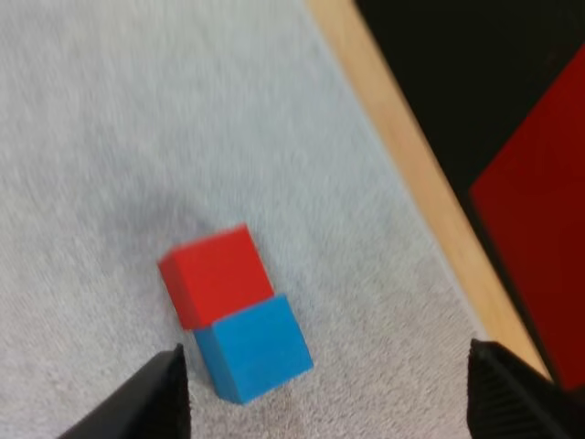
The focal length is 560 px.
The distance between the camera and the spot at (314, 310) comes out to 12.5 in.
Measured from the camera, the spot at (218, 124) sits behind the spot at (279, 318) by 2.1 in.
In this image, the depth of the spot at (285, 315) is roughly 10.5 in.
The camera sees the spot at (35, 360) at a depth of 10.1 in.
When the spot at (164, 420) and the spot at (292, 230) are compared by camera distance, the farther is the spot at (292, 230).
